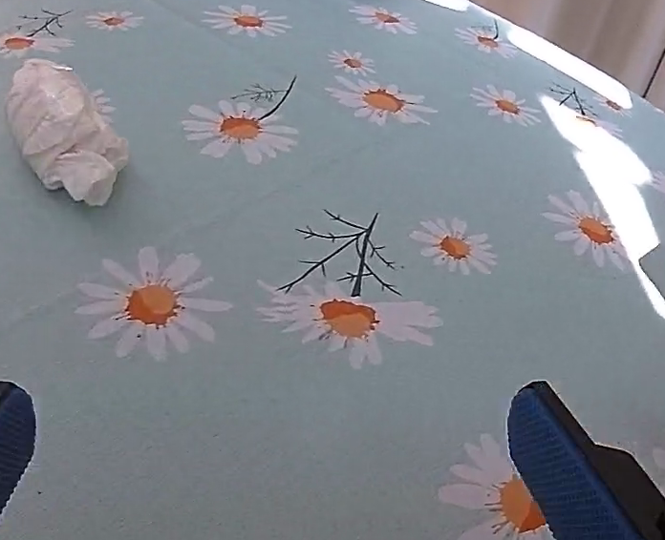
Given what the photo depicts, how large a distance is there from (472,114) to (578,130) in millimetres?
95

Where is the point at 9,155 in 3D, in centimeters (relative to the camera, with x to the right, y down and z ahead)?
(-15.8, -5.4, 25.3)

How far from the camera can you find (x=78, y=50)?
34.0 centimetres

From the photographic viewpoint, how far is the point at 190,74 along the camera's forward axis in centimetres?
34.3

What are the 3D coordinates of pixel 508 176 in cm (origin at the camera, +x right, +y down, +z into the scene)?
(10.6, -5.4, 33.7)

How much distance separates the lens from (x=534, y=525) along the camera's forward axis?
183 millimetres

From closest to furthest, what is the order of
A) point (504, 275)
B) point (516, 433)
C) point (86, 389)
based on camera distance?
point (516, 433), point (86, 389), point (504, 275)

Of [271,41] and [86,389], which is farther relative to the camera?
[271,41]

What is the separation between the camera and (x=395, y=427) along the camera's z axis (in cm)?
20.0

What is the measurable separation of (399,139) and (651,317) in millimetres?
175

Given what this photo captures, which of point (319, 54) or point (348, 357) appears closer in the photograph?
point (348, 357)

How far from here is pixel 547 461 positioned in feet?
0.326

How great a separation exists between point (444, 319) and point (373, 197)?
79 mm

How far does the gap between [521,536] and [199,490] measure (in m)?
0.107

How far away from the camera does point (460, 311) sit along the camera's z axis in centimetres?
24.8

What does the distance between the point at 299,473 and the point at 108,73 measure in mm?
264

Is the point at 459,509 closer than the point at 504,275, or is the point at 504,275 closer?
the point at 459,509

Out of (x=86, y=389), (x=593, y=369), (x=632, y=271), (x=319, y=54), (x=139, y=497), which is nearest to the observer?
(x=139, y=497)

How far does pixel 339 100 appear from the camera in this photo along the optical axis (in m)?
0.356

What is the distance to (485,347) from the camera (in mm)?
237

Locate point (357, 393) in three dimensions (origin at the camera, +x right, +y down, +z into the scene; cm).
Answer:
(0.9, 4.4, 20.7)

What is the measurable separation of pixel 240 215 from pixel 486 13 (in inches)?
17.74

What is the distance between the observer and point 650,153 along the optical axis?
0.421 m
